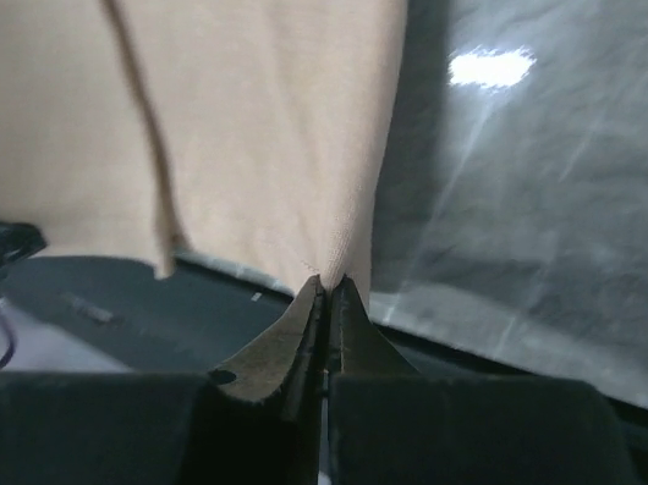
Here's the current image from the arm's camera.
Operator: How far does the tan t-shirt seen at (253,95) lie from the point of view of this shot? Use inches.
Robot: Approx. 6 inches.
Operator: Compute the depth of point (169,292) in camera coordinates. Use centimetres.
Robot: Approx. 26 centimetres.
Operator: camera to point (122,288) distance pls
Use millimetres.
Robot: Approx. 293 millimetres.
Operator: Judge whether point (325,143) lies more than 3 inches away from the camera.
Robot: Yep.
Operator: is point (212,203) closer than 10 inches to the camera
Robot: Yep.
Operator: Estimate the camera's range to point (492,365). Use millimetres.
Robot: Approx. 160 millimetres.
